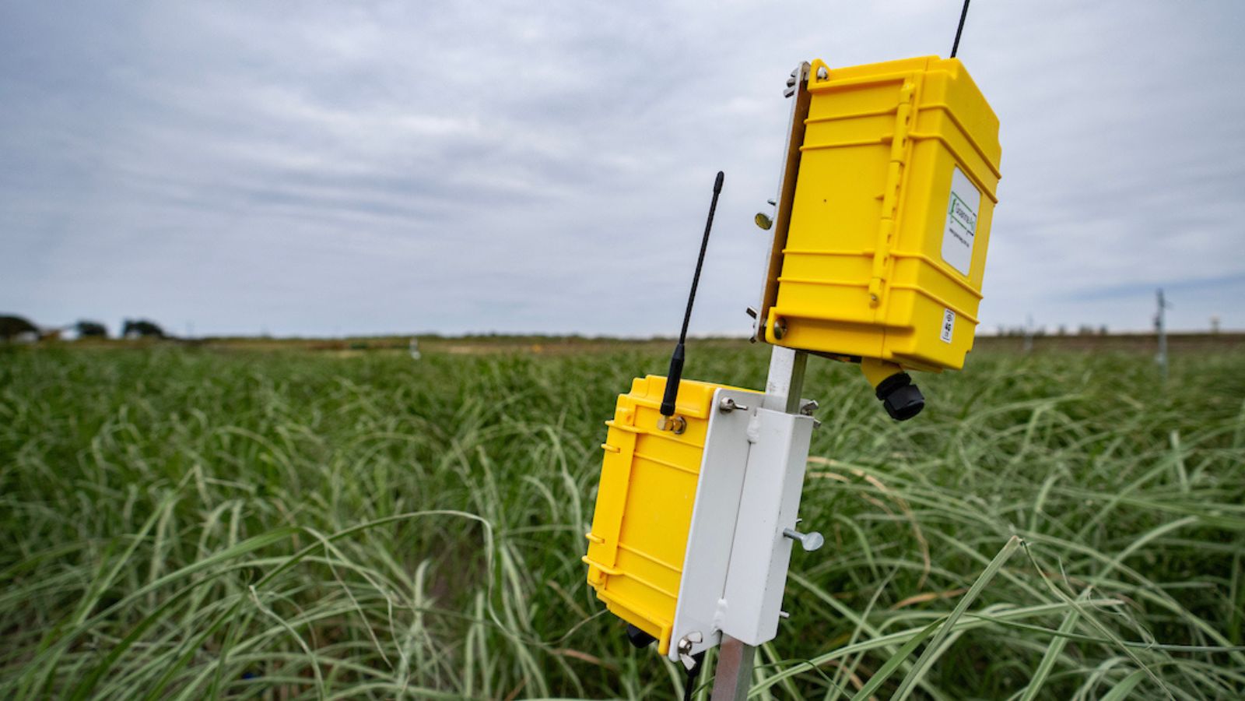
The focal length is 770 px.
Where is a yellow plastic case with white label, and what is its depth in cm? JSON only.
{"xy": [885, 213], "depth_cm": 49.0}
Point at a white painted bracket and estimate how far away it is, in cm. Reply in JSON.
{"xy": [741, 525], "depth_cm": 55.7}
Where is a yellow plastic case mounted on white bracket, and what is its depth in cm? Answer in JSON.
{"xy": [696, 516], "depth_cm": 52.6}
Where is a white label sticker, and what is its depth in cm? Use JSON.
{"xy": [960, 222], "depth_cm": 53.5}
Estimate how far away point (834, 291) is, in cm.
51.0
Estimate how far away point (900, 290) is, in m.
0.482
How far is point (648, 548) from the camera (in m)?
0.570
